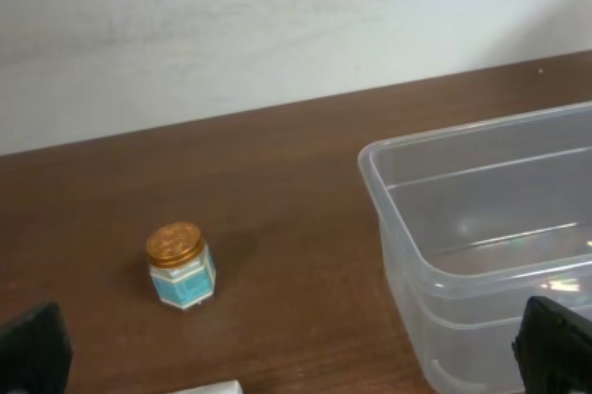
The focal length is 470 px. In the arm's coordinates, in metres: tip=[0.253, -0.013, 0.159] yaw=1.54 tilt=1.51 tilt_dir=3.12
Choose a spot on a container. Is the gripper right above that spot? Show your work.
Container: at (578, 203)
Spot straight below the gripper: below the image
Gap right in the image ≈ 0.187 m
Gap up in the image ≈ 0.215 m
Image right, in the arm's axes = (cos(yaw), sin(yaw)) = (cos(1.54), sin(1.54)) = (0.031, 1.000)
Image up, in the arm's axes = (-sin(yaw), cos(yaw)) = (-1.000, 0.031)
Move = gap right × image right + gap up × image up = 0.187 × (0.031, 1.000) + 0.215 × (-1.000, 0.031) = (-0.209, 0.194) m
New position = tip + move = (0.253, -0.013) + (-0.209, 0.194) = (0.044, 0.181) m
Length of the move = √((-0.209)² + 0.194²) = 0.285 m
Lined up (within 0.02 m)? 0.285 ≥ 0.02, so no
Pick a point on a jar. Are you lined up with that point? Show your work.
Jar: at (183, 272)
Spot straight below the gripper: below the image
Gap right in the image ≈ -0.096 m
Gap up in the image ≈ 0.170 m
Image right, in the arm's axes = (cos(yaw), sin(yaw)) = (cos(1.54), sin(1.54)) = (0.031, 1.000)
Image up, in the arm's axes = (-sin(yaw), cos(yaw)) = (-1.000, 0.031)
Move = gap right × image right + gap up × image up = -0.096 × (0.031, 1.000) + 0.170 × (-1.000, 0.031) = (-0.173, -0.091) m
New position = tip + move = (0.253, -0.013) + (-0.173, -0.091) = (0.080, -0.104) m
Length of the move = √((-0.173)² + (-0.091)²) = 0.195 m
Lined up (within 0.02 m)? 0.195 ≥ 0.02, so no
